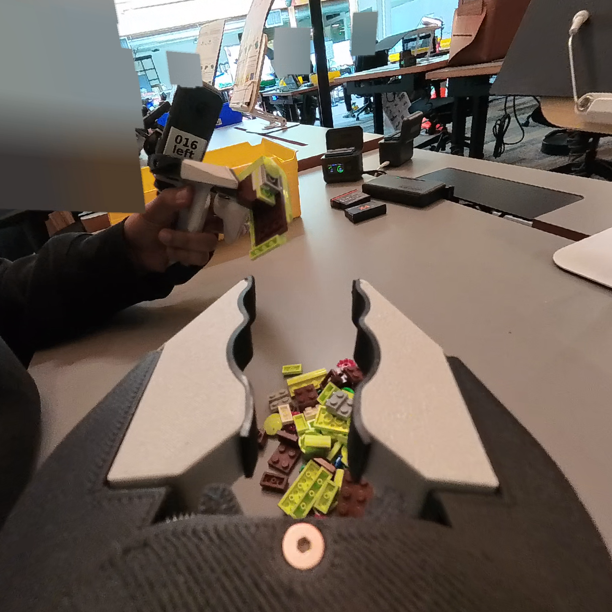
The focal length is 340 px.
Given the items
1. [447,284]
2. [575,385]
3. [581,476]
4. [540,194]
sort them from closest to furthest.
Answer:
[581,476] → [575,385] → [447,284] → [540,194]

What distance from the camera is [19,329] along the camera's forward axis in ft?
1.167

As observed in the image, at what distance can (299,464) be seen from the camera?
215 millimetres

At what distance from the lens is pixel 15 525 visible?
5.5cm

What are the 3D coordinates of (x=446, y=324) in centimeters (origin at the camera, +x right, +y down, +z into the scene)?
(12.3, 1.6, 29.7)

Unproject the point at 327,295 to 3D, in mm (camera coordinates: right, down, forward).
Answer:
(23, -12, 367)

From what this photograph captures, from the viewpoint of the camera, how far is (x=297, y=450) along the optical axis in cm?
22.1

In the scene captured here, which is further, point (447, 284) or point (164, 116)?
point (164, 116)

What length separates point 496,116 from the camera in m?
3.595

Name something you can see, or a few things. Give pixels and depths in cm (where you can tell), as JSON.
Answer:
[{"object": "grey bench", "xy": [470, 300], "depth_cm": 31.9}, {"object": "yellow bin", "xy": [281, 156]}]

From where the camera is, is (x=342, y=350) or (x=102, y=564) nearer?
(x=102, y=564)

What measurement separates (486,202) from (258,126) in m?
1.310

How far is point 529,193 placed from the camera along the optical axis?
1.593 feet

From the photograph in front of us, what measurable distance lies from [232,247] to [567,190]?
1.585 ft

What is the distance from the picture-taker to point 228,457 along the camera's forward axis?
0.068m

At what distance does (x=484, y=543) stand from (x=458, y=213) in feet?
1.612

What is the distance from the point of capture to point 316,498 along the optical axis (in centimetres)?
18.7

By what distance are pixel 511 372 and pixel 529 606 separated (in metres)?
0.234
